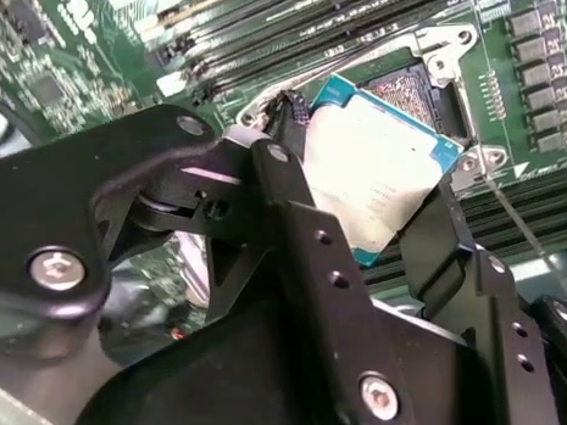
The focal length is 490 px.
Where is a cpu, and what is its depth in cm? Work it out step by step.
Location: (372, 178)
Edges: (311, 106), (418, 210)
Apparent size = √((418 − 311)² + (210 − 106)²) = 149 px
True size ≈ 4.8 cm
Distance = focal length × true size / apparent size = 490 × 4.8 / 149 = 15.8 cm
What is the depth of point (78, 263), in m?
0.064
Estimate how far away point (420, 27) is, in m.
0.184
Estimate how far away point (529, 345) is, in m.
0.094
